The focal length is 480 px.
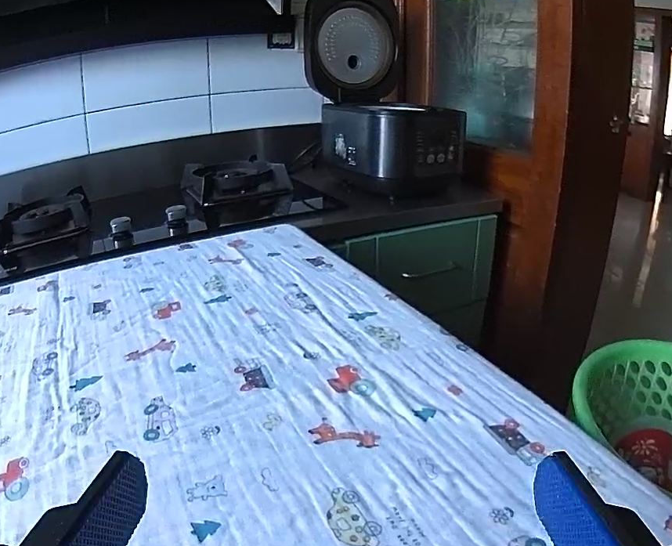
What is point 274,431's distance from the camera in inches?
13.11

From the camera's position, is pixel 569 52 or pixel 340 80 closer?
pixel 569 52

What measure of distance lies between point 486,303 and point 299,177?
54.4cm

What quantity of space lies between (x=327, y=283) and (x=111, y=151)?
0.811 m

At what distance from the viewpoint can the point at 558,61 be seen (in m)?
0.847

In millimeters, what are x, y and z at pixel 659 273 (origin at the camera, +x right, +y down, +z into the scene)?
(2044, -48, 2581)

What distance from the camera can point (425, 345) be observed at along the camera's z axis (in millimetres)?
438

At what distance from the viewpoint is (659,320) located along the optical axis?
6.607ft

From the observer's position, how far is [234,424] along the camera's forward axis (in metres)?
0.340

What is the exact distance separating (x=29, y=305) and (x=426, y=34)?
1144 millimetres

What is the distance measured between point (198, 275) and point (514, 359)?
2.767ft

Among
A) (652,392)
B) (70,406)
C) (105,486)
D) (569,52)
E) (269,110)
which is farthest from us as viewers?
(269,110)

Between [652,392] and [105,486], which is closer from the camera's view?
[105,486]

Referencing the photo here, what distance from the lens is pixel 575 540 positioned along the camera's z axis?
0.081 m

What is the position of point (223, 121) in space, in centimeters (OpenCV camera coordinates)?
(-29.2, -40.2, 120.4)

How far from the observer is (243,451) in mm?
313

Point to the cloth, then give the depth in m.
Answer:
(259, 410), 0.354 m

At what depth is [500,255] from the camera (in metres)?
1.113
